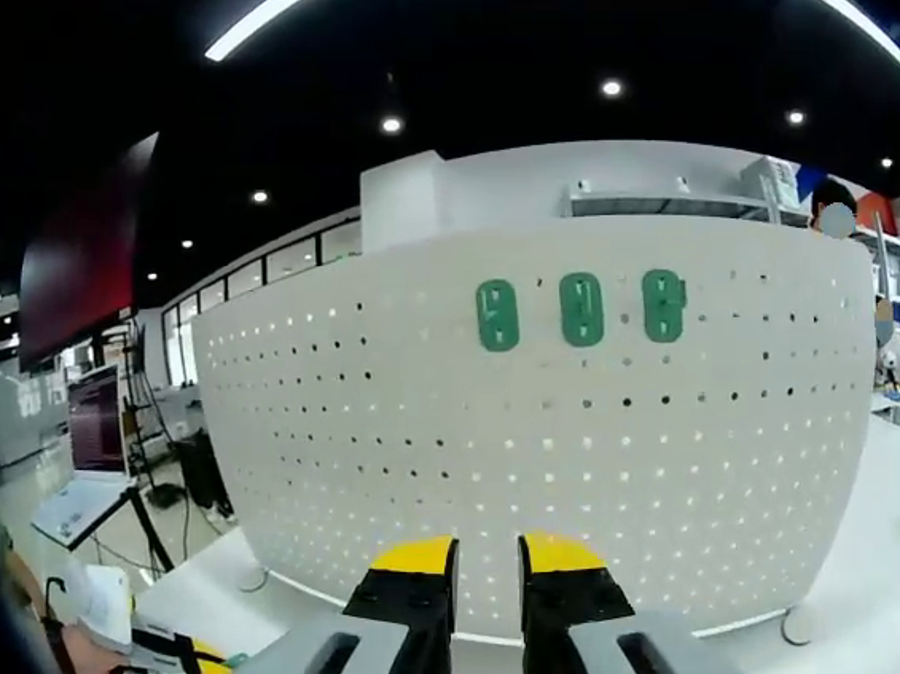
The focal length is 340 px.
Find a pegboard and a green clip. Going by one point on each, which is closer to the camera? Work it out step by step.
Pegboard: pixel (371, 431), depth ≈ 24.9 cm
Green clip: pixel (580, 287), depth ≈ 19.2 cm
Compare the depths: 19.2 < 24.9
Answer: green clip
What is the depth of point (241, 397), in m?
0.29
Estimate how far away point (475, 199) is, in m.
2.53
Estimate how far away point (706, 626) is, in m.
0.21
